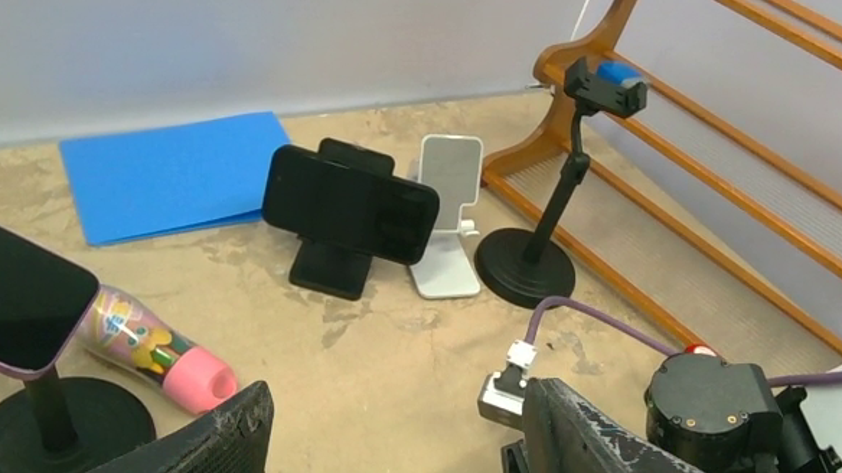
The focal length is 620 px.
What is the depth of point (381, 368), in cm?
53.3
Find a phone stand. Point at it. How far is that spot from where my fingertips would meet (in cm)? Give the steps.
Where the fingertips would meet: pixel (410, 393), depth ≈ 14.8 cm
Phone stand: pixel (449, 168), depth ≈ 59.7 cm
Ahead = object depth - fingertip depth = 59.7 - 14.8 = 44.9 cm
Right of the fingertips ≈ 1.3 cm
Down from the fingertips ≈ -14.1 cm
Straight-line distance = √(ahead² + right² + down²) = √(44.9² + 1.3² + (-14.1)²) = 47.1 cm
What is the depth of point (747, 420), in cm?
33.2
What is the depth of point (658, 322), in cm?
65.9
